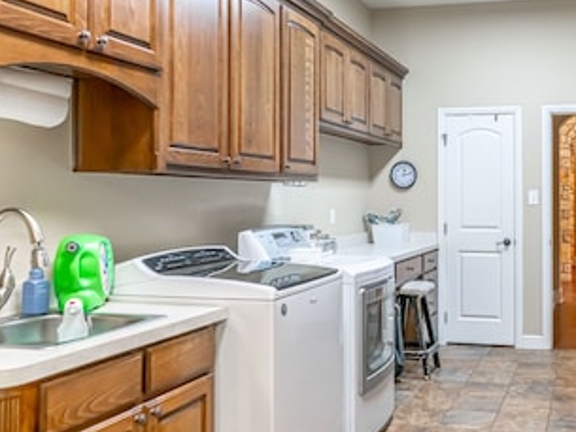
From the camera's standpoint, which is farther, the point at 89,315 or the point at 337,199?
the point at 337,199

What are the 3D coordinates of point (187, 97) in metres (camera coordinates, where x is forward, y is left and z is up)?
(2.90, 0.39, 0.48)

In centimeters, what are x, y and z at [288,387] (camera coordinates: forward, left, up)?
(275, -1, -66)

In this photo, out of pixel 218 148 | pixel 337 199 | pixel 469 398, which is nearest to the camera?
pixel 218 148

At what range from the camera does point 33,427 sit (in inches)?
72.0

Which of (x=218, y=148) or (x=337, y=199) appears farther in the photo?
(x=337, y=199)

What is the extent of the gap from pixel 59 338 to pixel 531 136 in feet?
15.4

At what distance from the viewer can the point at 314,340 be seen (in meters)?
2.97

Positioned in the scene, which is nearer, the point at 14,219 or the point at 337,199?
the point at 14,219

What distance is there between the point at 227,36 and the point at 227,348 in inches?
54.7

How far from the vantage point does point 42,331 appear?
2.30 m

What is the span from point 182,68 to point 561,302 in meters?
6.32

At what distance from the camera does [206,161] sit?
3.05 m

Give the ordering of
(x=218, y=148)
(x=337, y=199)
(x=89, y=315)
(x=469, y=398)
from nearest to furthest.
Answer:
(x=89, y=315)
(x=218, y=148)
(x=469, y=398)
(x=337, y=199)

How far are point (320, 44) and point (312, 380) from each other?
7.16ft

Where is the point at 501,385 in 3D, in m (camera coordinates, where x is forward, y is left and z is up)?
(4.69, -1.47, -1.17)

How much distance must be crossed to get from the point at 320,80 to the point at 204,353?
87.6 inches

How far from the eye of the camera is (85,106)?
2807mm

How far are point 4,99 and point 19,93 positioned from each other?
56 millimetres

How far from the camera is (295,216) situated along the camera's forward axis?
4771mm

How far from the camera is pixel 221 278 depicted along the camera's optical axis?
2.90m

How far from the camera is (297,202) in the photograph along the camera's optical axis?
4.80 meters

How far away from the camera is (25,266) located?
261 cm
